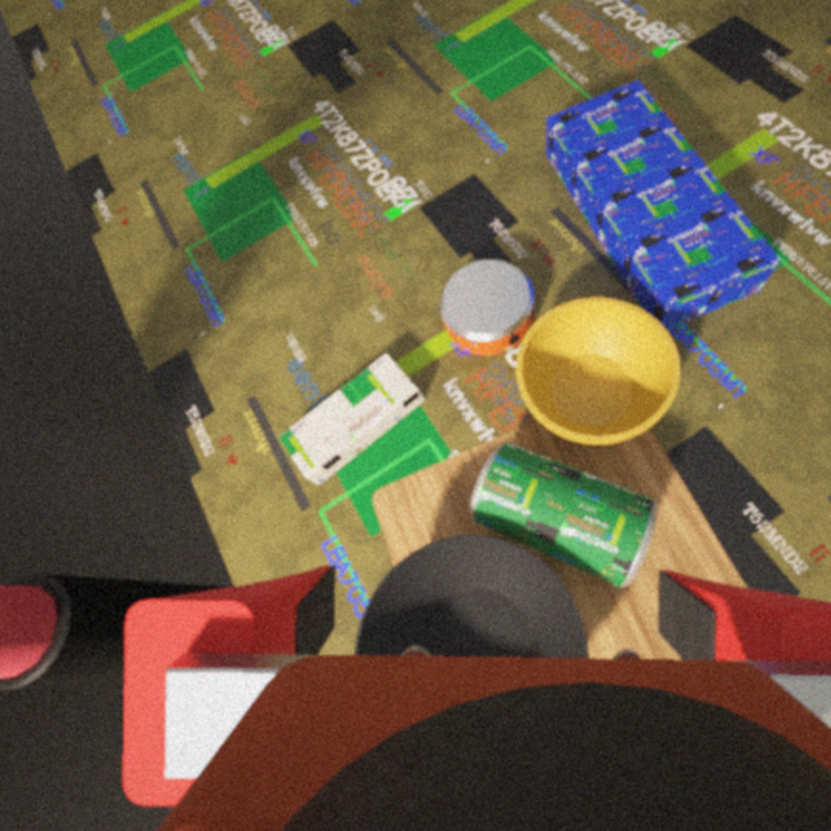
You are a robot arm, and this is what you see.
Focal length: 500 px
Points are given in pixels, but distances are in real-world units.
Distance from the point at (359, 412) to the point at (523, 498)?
6.7 inches
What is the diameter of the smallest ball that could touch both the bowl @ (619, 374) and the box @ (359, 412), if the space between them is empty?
3.5 inches
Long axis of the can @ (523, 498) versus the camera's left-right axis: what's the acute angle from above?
27 degrees
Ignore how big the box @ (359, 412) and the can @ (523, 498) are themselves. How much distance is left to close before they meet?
3.6 inches
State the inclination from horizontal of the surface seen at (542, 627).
56 degrees
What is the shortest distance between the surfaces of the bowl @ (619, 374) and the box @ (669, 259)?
0.8 inches
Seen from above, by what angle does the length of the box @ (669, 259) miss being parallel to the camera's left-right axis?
71 degrees
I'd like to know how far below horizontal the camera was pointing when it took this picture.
65 degrees
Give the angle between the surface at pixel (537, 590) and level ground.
61 degrees
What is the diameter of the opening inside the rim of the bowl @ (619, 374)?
4.5 inches
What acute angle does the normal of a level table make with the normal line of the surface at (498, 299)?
0 degrees
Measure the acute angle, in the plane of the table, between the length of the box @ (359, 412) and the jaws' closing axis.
40 degrees
